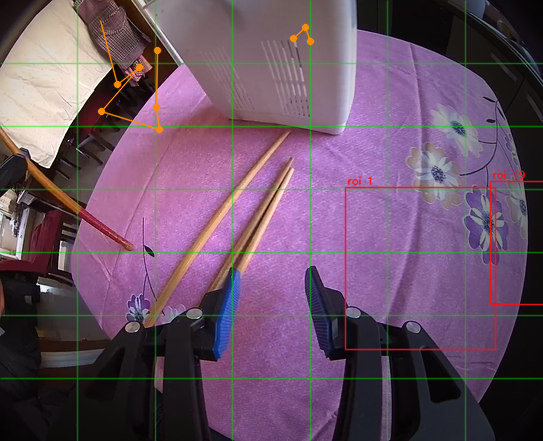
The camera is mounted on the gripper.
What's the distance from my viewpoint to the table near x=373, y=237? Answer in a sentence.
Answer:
The table near x=373, y=237 sits about 140 mm away.
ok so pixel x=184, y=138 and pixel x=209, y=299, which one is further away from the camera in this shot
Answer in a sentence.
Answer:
That would be pixel x=184, y=138.
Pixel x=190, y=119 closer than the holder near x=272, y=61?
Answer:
No
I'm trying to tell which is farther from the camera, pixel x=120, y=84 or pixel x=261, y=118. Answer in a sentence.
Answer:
That's pixel x=120, y=84.
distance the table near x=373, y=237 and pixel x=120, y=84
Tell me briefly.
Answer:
Estimated: 2449 mm.
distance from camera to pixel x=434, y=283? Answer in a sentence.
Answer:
The depth is 117 mm.
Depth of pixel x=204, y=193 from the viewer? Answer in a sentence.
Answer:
It's roughly 187 mm from the lens.
